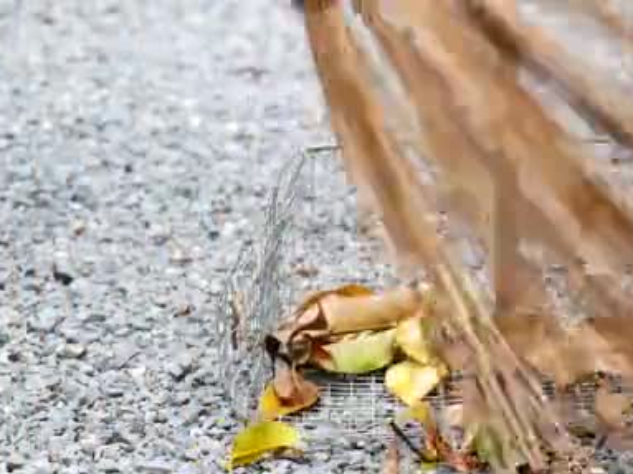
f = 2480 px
Judge whether the yellow leaf at [359, 352] lies more than 4 m away from the camera.
(a) Yes
(b) No
b
how far away is the surface at [247, 456] from the yellow leaf at [359, 352]
(a) 0.16 m
(b) 0.07 m
(c) 0.11 m
a
How far would I have to move to get from the dead leaf fragment at [367, 309] to the wire mesh basket at [367, 395] in a straight line?
(a) 0.20 m
(b) 0.13 m
(c) 0.08 m
c
Which is the more faraway one, the surface at [534, 35] or the dead leaf fragment at [367, 309]?
(a) the dead leaf fragment at [367, 309]
(b) the surface at [534, 35]
a
How far is the surface at [324, 450] to the surface at [371, 73]?
(a) 0.44 m
(b) 0.87 m
(c) 0.22 m
a
